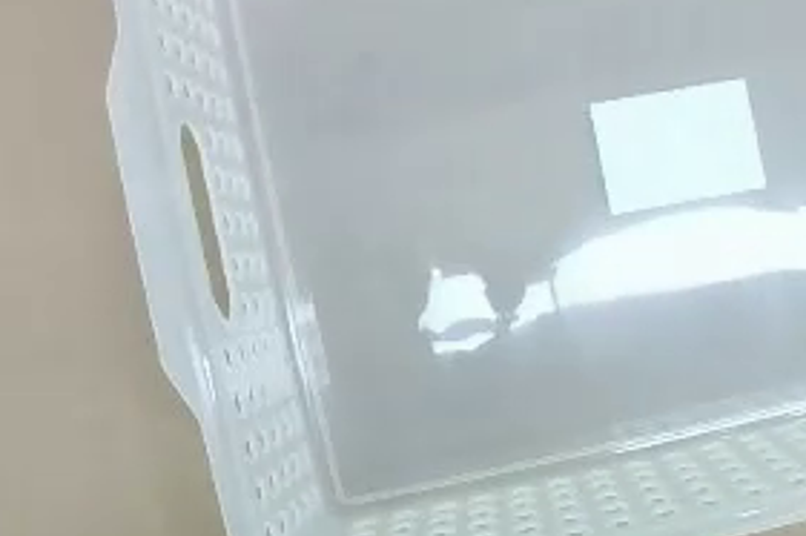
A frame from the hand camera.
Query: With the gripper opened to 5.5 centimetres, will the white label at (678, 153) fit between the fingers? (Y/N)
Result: Y
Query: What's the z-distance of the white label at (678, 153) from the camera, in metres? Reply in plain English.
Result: Looking through the camera, the white label at (678, 153) is about 0.32 metres away.
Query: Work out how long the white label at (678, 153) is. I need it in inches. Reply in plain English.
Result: The longest side of the white label at (678, 153) is approximately 2 inches.
